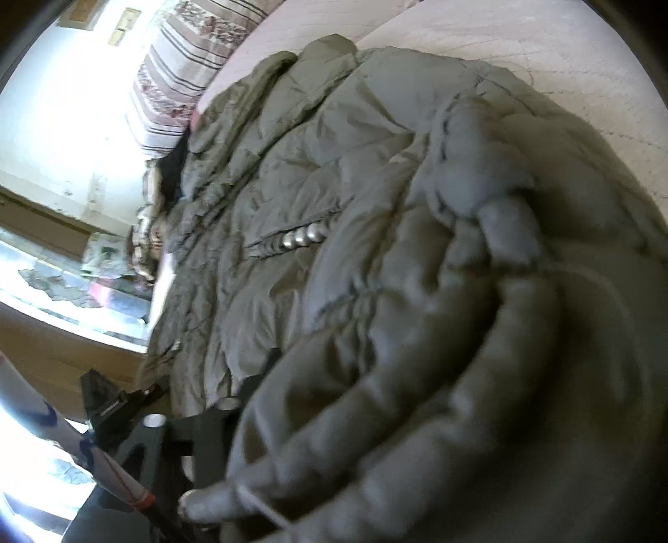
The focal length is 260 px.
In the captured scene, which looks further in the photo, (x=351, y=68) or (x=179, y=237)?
(x=179, y=237)

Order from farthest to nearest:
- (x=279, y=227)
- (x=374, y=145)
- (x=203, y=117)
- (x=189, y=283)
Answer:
(x=203, y=117)
(x=189, y=283)
(x=279, y=227)
(x=374, y=145)

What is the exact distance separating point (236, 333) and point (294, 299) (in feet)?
0.179

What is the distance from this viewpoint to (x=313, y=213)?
14.5 centimetres

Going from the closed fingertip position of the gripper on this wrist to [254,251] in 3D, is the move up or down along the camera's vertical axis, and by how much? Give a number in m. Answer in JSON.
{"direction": "up", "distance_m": 0.063}

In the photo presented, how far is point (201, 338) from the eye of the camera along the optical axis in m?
0.212

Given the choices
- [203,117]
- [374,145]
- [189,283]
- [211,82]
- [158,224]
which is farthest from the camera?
[158,224]

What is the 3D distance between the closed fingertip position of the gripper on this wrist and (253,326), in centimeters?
5.0

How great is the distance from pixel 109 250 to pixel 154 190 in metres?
0.535

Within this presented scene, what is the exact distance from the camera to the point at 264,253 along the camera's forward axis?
0.170 m

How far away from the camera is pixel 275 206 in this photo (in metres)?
0.179

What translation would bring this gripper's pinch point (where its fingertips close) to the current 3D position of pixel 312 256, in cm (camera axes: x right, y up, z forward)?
(-1.0, 5.3, 0.7)

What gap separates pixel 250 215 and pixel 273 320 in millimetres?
126

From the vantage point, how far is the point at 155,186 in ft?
2.464

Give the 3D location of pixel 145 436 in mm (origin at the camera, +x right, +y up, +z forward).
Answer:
(-63, -51, 60)

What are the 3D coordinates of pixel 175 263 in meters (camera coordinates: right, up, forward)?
(-0.290, 0.045, 0.421)

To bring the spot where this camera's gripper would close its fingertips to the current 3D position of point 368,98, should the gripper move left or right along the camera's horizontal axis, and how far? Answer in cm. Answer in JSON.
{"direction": "right", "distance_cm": 2.4}

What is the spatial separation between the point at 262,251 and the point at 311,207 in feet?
0.164

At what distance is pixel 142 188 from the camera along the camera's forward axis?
0.947 meters

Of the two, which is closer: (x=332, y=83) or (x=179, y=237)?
(x=332, y=83)

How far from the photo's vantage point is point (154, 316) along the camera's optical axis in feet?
2.340

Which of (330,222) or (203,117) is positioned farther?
(203,117)

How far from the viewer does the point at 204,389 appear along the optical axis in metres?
0.180

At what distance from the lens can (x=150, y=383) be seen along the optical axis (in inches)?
10.60

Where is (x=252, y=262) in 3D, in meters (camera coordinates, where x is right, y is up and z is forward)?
(-0.055, 0.018, 0.179)

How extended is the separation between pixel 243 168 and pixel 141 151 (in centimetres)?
68.8

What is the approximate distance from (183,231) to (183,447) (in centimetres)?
38.8
